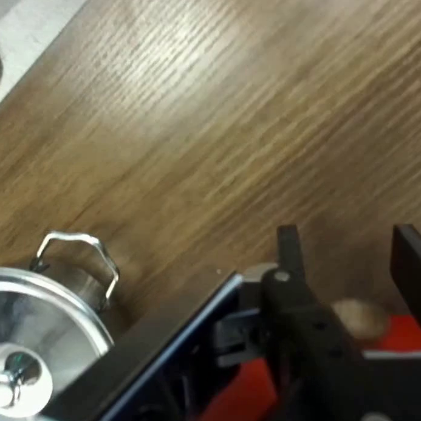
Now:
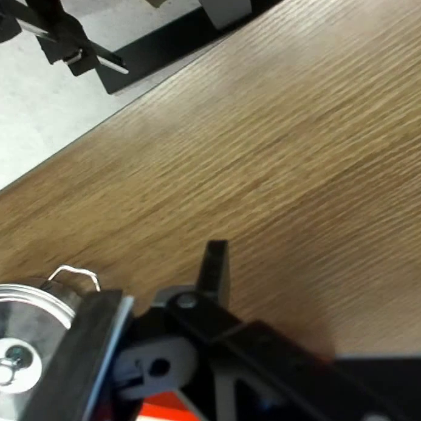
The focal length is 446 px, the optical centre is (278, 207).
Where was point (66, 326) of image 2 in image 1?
[71, 316]
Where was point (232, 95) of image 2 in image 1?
out of view
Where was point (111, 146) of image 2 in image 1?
[89, 56]
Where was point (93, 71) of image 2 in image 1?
hidden
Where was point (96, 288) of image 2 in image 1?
[107, 263]
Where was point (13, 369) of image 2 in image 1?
[13, 386]
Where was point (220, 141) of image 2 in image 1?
[240, 16]
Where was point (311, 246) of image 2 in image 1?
[401, 154]
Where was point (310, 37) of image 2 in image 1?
out of view
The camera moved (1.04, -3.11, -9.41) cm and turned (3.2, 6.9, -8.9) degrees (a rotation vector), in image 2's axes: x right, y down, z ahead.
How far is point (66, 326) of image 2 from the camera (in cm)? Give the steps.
In image 1: (71, 316)
Lens distortion: small
With the camera's turn undone = (71, 316) rotated by (-3.2, -6.9, 8.9) degrees = (-20, 311)
Parallax in x = -20 - 66 = -86 px
Pixels from centre = -20 - 278 = -298 px
Depth = (focal length × move right - pixels from centre × move ahead) / parallax = (446 × 1.04 - (-298) × (-9.41)) / (-86) = (463.84 - 2804.18) / (-86) = -2340.34 / (-86) = 27.2 cm
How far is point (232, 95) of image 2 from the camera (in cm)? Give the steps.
In image 1: out of view, so can't triangulate
Depth by eye ≈ 27.8 cm
